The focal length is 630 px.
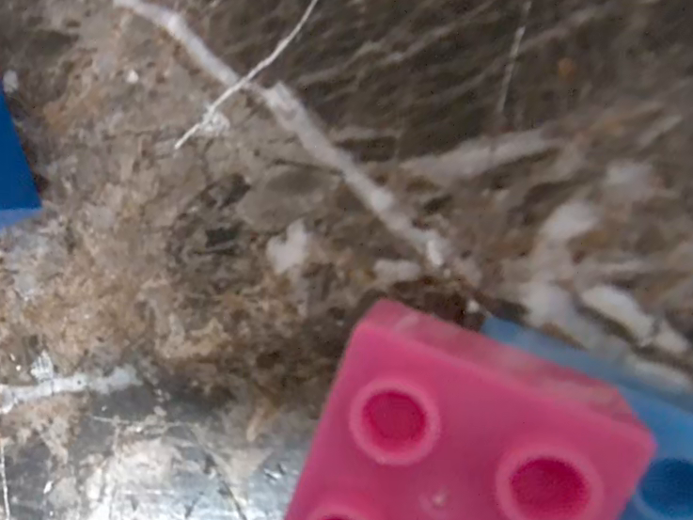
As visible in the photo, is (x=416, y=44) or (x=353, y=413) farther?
(x=416, y=44)

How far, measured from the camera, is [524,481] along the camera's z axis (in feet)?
0.25

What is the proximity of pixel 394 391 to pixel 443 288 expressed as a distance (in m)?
0.04

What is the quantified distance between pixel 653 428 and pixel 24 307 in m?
0.11

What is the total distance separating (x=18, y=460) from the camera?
13.3cm

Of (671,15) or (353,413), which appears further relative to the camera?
(671,15)

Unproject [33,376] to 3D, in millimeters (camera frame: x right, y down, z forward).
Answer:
(-70, 24, 130)

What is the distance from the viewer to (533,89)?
11.2 centimetres

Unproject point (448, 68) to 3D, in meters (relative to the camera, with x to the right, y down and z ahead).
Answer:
(0.014, -0.027, 0.114)

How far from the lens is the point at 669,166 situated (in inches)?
4.38

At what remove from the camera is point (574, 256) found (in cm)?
11.4

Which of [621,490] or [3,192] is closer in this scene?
[621,490]

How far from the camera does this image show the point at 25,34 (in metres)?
0.12

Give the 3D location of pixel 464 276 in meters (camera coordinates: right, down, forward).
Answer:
(0.017, 0.003, 0.116)

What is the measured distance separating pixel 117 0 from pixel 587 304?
94mm

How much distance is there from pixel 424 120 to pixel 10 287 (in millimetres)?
89

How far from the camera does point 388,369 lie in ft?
0.26

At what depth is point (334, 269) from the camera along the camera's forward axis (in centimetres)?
11.9

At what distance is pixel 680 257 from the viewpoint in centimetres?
11.2

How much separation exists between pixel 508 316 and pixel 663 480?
0.03 meters

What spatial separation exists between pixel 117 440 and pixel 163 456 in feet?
0.04
